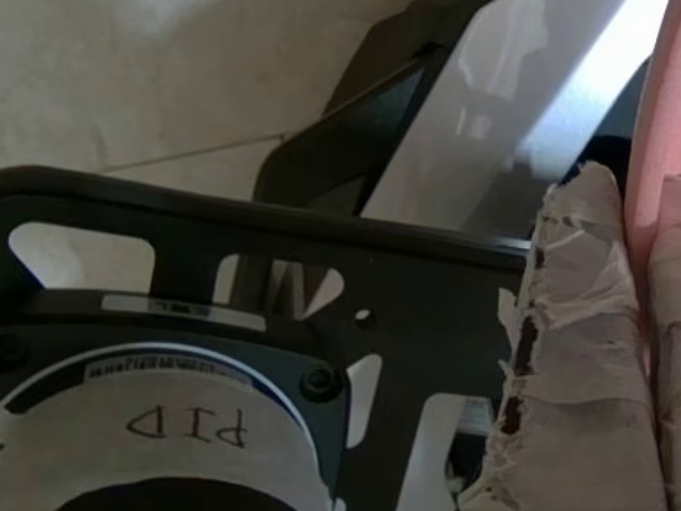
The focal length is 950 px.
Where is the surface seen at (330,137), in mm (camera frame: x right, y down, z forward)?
(-2, -59, 489)

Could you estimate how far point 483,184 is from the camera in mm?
486

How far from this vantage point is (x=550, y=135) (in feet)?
1.542

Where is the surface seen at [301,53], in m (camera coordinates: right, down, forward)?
(-0.023, -0.142, 0.691)

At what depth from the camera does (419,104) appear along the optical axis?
0.477 m

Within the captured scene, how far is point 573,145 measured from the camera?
47.0 cm

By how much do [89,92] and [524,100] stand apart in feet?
1.129

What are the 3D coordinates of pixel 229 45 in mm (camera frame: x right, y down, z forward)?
(-70, -144, 685)

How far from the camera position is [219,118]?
27.91 inches

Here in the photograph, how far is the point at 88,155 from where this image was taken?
0.722 meters

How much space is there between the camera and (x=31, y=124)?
2.309ft

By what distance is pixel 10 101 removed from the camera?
69.5 cm

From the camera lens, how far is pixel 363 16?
682mm
